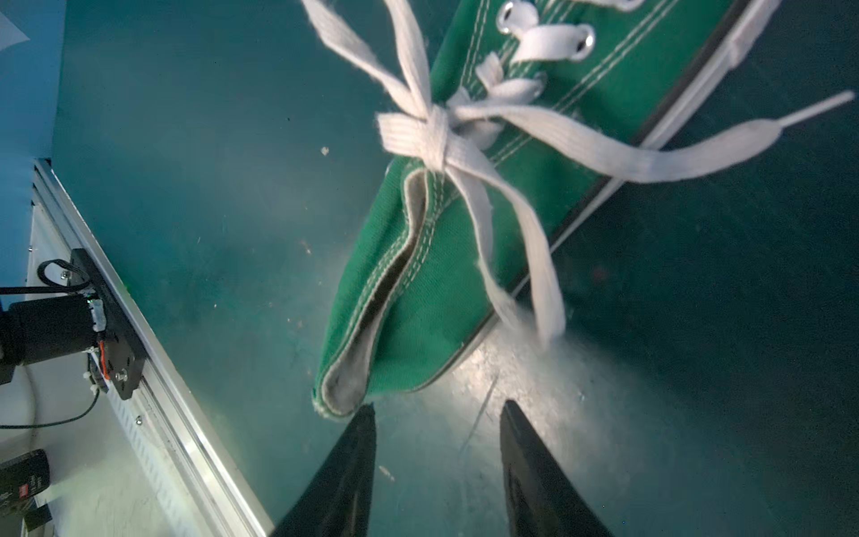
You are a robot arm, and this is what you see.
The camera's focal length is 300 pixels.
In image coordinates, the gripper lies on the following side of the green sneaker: left.
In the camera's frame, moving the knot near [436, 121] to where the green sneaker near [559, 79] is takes 0.040 m to the right, 0.017 m up and 0.011 m forward.
